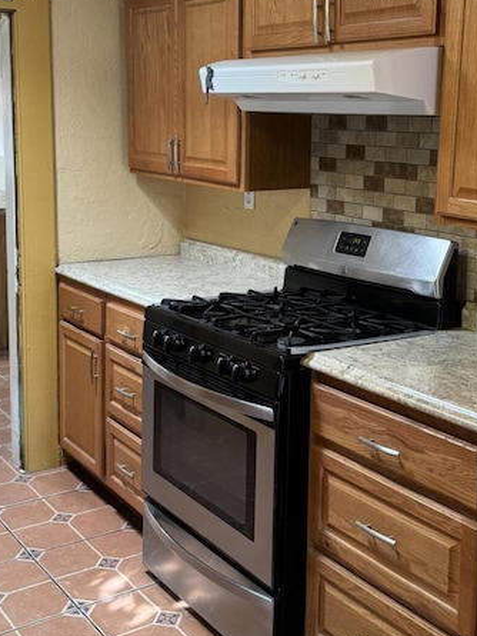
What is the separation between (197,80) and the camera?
10.4 ft

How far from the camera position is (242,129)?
2984 millimetres

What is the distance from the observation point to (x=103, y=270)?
11.7 feet

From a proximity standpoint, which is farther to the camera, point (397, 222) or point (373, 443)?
point (397, 222)

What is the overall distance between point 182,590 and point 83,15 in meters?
2.33

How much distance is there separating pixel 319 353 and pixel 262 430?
269mm

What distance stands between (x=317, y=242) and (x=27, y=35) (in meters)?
1.50

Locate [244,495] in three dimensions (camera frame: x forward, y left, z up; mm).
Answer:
(2447, -19, -494)

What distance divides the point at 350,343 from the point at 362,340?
1.9 inches

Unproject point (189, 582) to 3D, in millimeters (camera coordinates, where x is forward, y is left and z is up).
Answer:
(2736, 152, -817)

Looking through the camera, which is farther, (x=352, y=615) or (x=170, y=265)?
(x=170, y=265)

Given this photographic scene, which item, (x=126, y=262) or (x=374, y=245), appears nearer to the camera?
(x=374, y=245)

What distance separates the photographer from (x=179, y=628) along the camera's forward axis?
2710 mm

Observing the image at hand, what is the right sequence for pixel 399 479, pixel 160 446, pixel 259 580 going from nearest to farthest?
1. pixel 399 479
2. pixel 259 580
3. pixel 160 446

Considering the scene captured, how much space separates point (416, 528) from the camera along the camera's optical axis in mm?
2005

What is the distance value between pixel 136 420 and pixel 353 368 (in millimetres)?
1255

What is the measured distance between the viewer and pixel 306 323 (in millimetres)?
2538

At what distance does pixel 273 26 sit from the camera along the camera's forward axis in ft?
8.87

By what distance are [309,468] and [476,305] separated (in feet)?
2.39

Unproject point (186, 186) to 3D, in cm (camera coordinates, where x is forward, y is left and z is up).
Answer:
(397, 25, 63)

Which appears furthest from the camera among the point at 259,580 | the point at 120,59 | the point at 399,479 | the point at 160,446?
the point at 120,59

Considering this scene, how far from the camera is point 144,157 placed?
11.9 feet

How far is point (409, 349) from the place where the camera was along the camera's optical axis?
2.33 m
